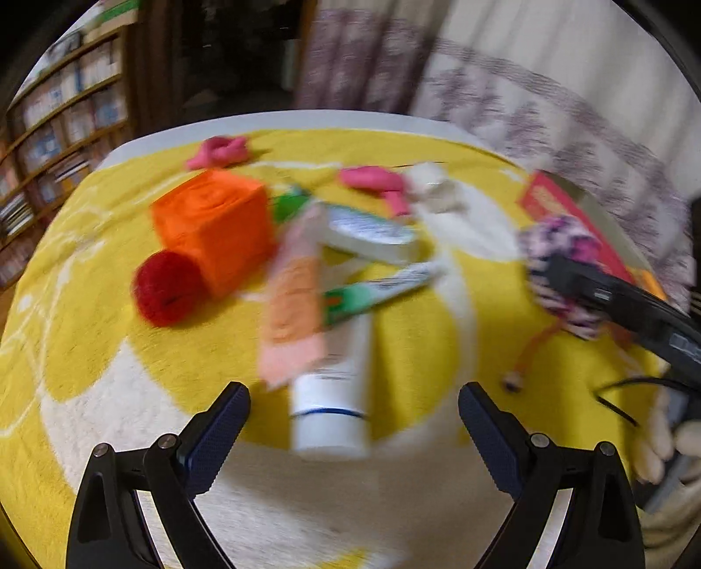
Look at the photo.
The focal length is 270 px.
[request] Next: point (331, 167) or point (450, 365), which is closer to the camera? Use a full sentence.
[reply] Between point (331, 167) and point (450, 365), the lens is nearest to point (450, 365).
[request] How far back from point (495, 280) is point (269, 157) along the optical axis (cm)? Use a full sentence.
[reply] With point (495, 280) set to zero depth, point (269, 157) sits at 6.6 cm.
[request] Distance, point (495, 280) to point (269, 157) (cm)? Use a full sentence.
[reply] Point (269, 157) lies at a distance from point (495, 280) of about 25.9 cm.
[request] Which one is deeper in the image, point (503, 210) or point (536, 303)? Use a full sentence.
[reply] Ranking point (536, 303) and point (503, 210) by depth, the farther comes out as point (503, 210).
[request] Camera distance of point (174, 165) (cm)? Use a full sentence.
[reply] The camera is separated from point (174, 165) by 23.0 cm.
[request] Please give distance of point (331, 167) from point (450, 365). Answer in cm. Use a full sentence.
[reply] In the real scene, point (331, 167) and point (450, 365) are separated by 22.1 cm, point to point.
[request] Next, the distance between point (536, 303) and point (503, 210). Answer in cm. Use a full sentence.
[reply] A string stretched from point (536, 303) to point (503, 210) would measure 14.5 cm.
